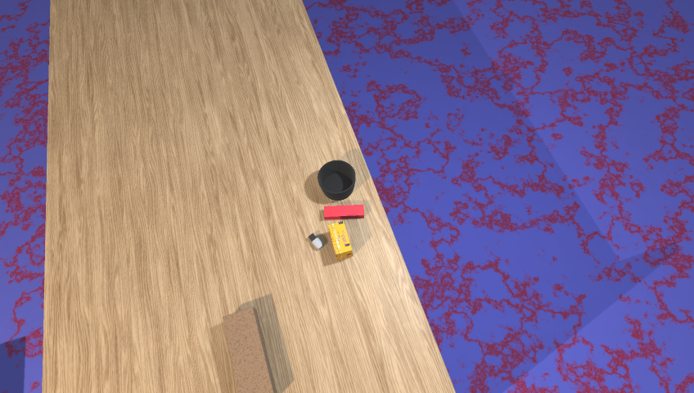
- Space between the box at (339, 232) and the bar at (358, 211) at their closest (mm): 22 millimeters
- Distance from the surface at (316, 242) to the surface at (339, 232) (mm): 62 millimeters
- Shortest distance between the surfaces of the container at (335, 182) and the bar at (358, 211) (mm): 18 millimeters
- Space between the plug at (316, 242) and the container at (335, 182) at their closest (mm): 94 millimeters
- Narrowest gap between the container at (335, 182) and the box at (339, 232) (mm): 65 millimeters
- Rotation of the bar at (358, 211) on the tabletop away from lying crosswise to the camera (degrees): 2 degrees
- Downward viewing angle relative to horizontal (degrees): 64 degrees
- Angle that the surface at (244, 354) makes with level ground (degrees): 0 degrees
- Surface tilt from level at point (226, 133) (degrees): 0 degrees
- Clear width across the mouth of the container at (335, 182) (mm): 82 millimeters
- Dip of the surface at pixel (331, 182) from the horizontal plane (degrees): 0 degrees
